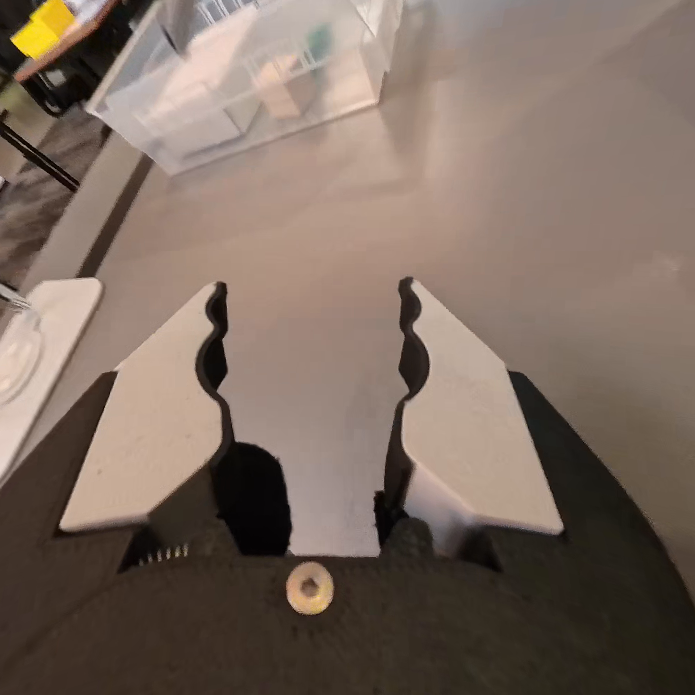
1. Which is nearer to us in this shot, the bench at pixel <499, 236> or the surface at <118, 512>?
the surface at <118, 512>
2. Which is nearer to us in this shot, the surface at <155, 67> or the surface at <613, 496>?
the surface at <613, 496>
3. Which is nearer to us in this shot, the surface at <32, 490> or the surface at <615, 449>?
the surface at <32, 490>
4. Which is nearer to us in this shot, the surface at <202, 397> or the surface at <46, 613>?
the surface at <46, 613>
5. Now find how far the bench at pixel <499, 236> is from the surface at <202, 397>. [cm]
approx 20.1 centimeters
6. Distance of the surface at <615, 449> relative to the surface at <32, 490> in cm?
Approximately 19.2 centimeters.
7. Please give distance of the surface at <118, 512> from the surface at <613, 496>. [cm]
Around 8.1 centimeters.
